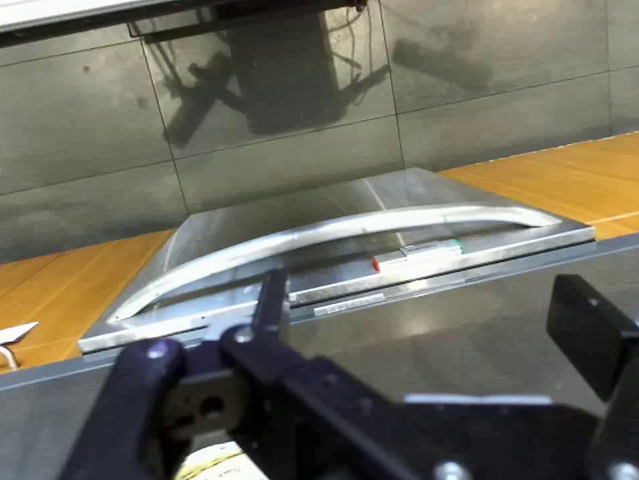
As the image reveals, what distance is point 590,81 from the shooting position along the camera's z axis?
136.3cm

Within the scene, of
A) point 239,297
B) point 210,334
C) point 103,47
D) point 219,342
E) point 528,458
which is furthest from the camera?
point 103,47

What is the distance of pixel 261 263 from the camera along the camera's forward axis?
61.9 centimetres

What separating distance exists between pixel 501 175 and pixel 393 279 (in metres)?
0.72

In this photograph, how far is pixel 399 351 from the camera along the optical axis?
514mm

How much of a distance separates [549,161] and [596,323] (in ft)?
3.86

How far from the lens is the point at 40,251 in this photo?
1.30m

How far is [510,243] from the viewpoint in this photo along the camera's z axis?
1.816 feet

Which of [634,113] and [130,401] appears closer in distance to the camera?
[130,401]

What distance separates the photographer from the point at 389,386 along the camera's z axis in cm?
52.4

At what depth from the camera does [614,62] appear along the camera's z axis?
4.453ft

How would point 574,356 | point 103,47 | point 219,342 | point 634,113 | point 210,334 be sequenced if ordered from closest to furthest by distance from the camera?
point 219,342 → point 574,356 → point 210,334 → point 103,47 → point 634,113

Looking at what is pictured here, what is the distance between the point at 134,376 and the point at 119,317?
1.681ft

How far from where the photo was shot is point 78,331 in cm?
67.2

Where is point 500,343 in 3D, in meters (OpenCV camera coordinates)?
(0.195, 0.111, 0.521)

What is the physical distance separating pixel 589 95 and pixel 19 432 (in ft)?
4.95

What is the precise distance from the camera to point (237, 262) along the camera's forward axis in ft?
1.85

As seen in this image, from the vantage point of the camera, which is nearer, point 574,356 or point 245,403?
point 245,403

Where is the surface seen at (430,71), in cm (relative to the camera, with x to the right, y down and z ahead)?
(30.0, -45.4, 130.5)

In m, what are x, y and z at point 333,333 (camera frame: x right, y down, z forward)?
(0.014, 0.096, 0.503)

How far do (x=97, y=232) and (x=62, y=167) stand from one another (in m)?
0.18

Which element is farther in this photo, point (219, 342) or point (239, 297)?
point (239, 297)

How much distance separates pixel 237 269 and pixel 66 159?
881mm
